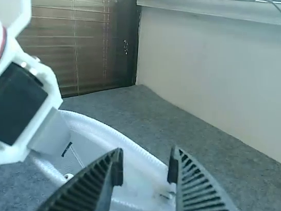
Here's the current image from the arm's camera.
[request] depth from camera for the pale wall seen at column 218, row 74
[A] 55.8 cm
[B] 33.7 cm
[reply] A
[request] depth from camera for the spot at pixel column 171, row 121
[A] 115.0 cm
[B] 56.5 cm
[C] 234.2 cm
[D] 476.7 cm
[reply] B
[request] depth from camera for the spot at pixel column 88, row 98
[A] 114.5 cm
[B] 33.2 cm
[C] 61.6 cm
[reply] C
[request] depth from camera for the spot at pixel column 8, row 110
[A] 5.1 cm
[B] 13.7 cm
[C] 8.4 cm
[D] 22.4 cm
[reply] B
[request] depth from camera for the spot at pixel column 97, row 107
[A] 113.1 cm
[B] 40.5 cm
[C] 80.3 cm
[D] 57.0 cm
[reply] D
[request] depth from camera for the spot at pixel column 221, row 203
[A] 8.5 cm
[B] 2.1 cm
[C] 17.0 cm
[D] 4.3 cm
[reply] A
